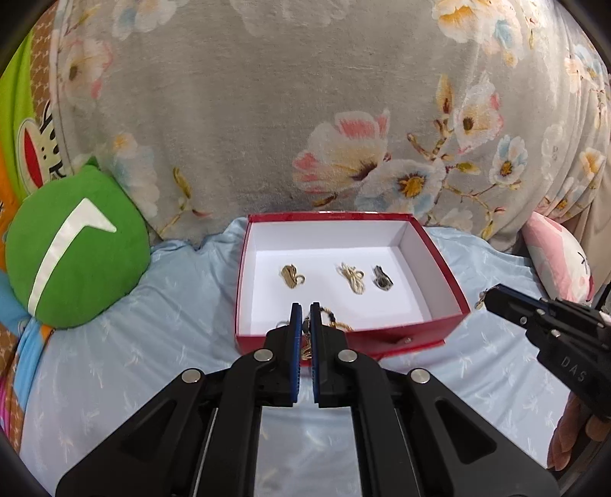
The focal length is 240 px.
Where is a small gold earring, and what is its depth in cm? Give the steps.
Position in the image: (289, 271)
Opposite edges: (283, 267), (299, 284)
Size in pixels = sqrt((299 - 283)^2 + (284 - 267)^2) = 23 px
True size ≈ 4.2 cm
Distance from the camera = focal length * true size / size in pixels = 240 * 4.2 / 23 = 43.8 cm
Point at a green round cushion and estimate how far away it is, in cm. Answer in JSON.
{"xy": [113, 261], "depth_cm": 33.4}
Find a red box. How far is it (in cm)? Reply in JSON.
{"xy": [425, 304], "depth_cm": 38.5}
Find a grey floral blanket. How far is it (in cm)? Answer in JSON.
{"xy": [463, 114], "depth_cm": 33.8}
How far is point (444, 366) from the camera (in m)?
0.289
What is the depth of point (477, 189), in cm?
47.3
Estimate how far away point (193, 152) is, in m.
0.353
